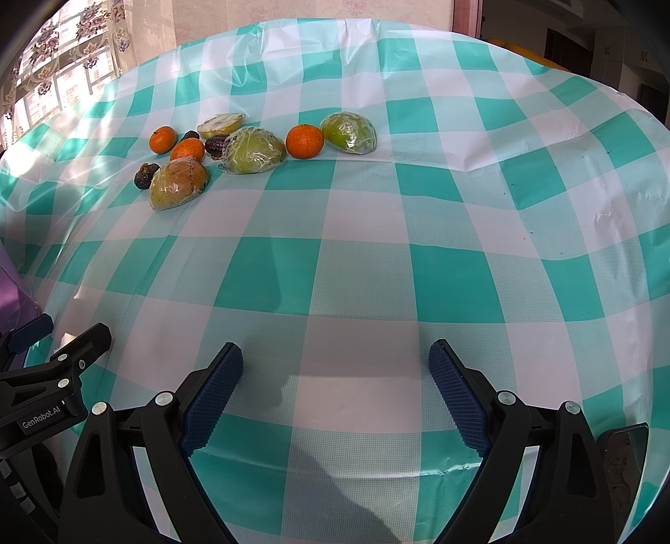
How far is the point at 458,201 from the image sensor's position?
0.640ft

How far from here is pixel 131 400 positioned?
0.321 ft

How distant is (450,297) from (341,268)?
6.7 centimetres

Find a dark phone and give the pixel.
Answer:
(624, 456)

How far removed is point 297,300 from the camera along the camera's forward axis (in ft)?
0.455

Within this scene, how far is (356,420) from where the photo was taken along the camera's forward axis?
0.100 m

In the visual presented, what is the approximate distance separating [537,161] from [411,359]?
22.1cm

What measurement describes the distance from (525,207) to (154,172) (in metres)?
0.391

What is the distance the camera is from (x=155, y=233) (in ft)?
0.587

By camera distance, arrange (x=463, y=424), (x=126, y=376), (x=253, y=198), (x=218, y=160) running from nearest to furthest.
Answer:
(x=463, y=424), (x=126, y=376), (x=253, y=198), (x=218, y=160)

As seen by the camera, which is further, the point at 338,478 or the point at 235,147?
the point at 235,147

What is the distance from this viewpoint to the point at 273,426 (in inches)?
3.88

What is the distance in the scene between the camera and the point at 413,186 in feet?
0.676

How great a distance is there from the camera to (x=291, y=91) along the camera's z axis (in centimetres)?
29.1

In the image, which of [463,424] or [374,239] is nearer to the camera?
[463,424]

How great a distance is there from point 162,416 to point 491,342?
0.496ft

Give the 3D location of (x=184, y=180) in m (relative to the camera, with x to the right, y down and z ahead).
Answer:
(-0.137, -0.086, 0.190)

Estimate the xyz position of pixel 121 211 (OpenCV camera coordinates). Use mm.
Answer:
(-244, -74, 208)
